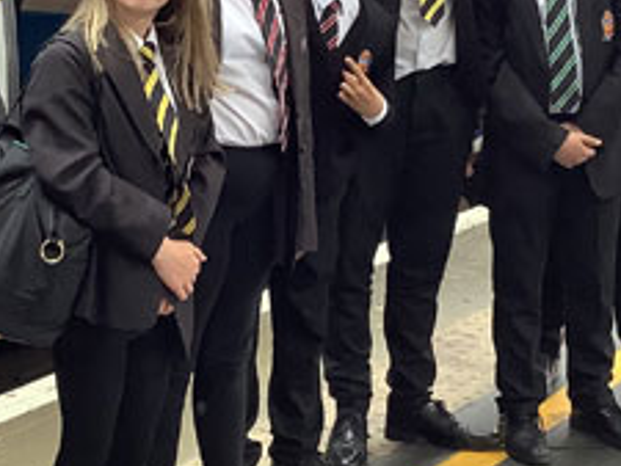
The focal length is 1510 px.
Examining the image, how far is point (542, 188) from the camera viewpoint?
437 centimetres

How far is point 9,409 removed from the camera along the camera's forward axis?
4757 millimetres

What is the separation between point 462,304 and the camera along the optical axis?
5988mm

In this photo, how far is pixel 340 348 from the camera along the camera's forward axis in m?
4.34

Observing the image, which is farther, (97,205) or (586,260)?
(586,260)

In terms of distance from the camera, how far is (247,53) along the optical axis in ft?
11.4

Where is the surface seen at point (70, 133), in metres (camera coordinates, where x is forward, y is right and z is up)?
(2.99, -0.48, 0.20)

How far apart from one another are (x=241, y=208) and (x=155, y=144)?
1.39 ft

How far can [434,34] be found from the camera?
4.26m

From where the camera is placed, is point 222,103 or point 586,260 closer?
point 222,103

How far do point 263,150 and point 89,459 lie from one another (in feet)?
2.73

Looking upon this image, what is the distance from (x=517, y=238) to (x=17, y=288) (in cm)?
187

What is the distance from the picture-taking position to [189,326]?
325 cm

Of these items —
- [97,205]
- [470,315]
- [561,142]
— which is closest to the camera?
[97,205]

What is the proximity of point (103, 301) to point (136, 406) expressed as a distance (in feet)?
0.98

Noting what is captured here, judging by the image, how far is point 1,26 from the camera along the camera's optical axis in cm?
488

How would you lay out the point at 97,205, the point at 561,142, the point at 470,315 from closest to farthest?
the point at 97,205, the point at 561,142, the point at 470,315

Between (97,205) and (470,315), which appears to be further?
(470,315)

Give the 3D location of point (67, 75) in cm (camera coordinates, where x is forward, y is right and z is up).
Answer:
(301, -49, 31)

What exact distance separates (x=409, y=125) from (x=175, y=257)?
1.33 metres

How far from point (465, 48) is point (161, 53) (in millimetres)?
1350

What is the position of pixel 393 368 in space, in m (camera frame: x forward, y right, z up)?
(4.57, 0.25, -0.41)

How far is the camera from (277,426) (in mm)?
4175
